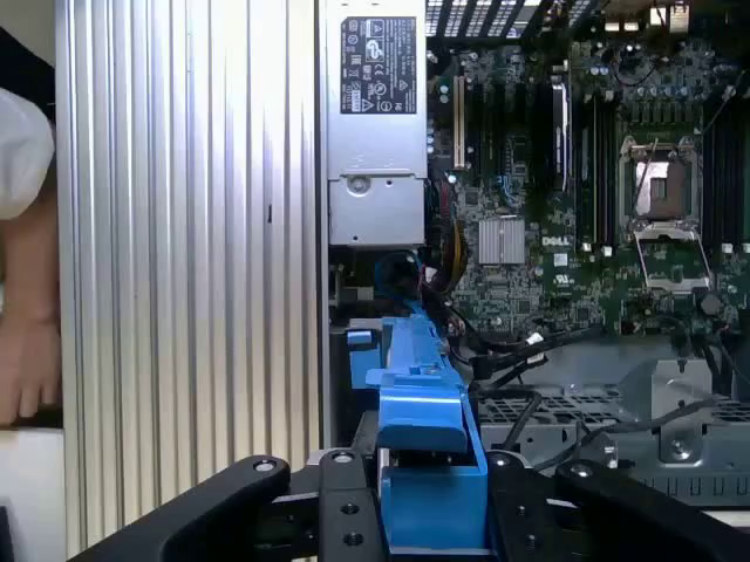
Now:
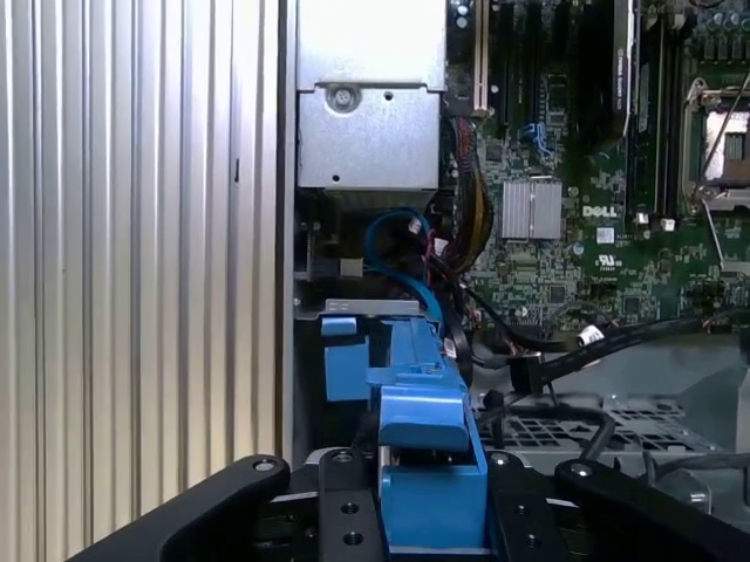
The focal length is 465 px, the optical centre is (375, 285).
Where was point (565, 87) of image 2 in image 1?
[525, 145]
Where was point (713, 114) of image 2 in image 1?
[640, 164]
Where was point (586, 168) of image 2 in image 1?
[543, 207]
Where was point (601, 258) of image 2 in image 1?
[558, 277]
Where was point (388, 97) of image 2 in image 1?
[389, 183]
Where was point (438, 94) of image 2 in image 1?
[422, 180]
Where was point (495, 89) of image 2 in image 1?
[470, 150]
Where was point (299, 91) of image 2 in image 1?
[329, 180]
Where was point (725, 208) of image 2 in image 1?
[652, 237]
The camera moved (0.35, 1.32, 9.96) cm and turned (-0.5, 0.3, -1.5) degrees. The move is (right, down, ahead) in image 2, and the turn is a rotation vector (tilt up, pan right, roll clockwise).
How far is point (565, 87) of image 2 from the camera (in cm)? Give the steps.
Match in image 1: (525, 145)
Lens distortion: small
With the camera's turn undone = (525, 145) rotated by (0.5, -0.3, 1.5) degrees = (526, 145)
Disparity in y = 145 − 87 = 58 px
Pixels from centre = 145 − 285 = -140 px
Depth = (focal length × move down − pixels from centre × move ahead) / disparity = (465 × 1.32 − (-140) × 9.96) / 58 = (613.8 − (-1394.4)) / 58 = 2008.2 / 58 = 34.6 cm
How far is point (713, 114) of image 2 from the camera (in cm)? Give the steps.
Match in image 1: (640, 164)
Lens distortion: small
With the camera's turn undone = (640, 164) rotated by (0.5, -0.3, 1.5) degrees = (640, 167)
Disparity in x = 640 − 713 = -73 px
Pixels from centre = 640 − 375 = 265 px
Depth = (focal length × move right − pixels from centre × move ahead) / disparity = (465 × 0.35 − 265 × 9.96) / (-73) = (162.75 − 2639.4) / (-73) = -2476.65 / (-73) = 33.9 cm
